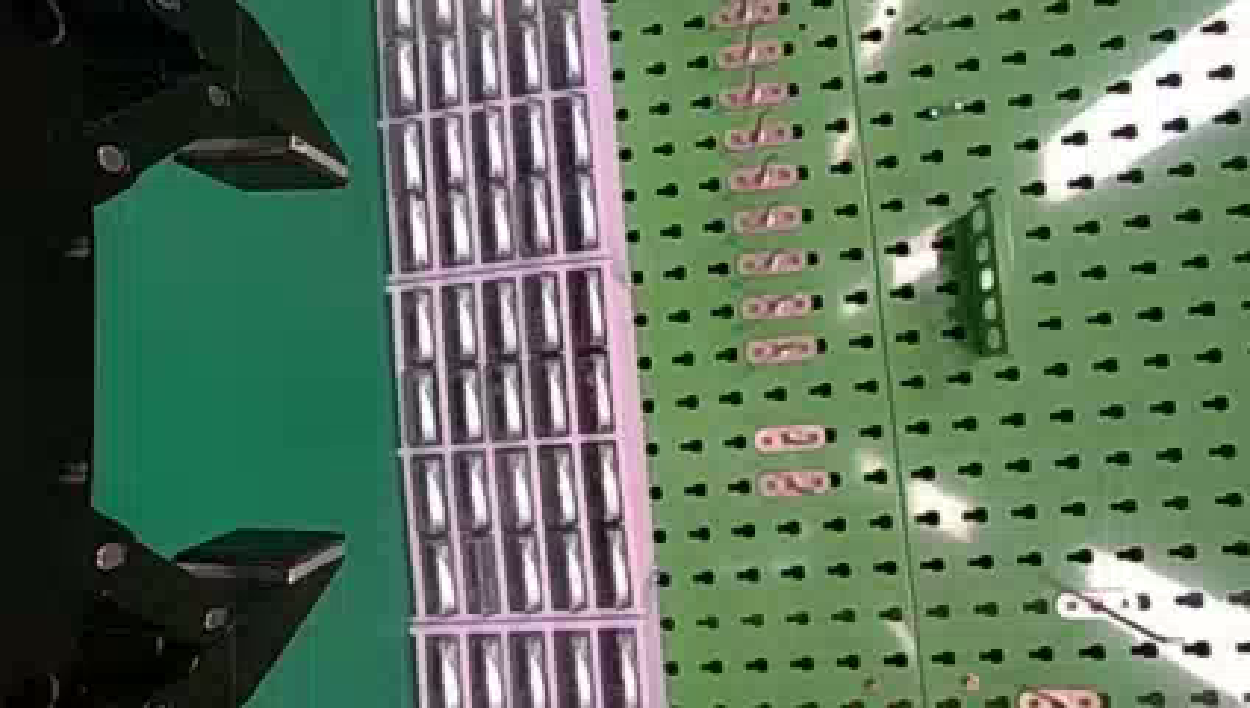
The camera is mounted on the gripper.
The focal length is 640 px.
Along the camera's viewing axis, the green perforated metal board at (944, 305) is 0.694 m out.
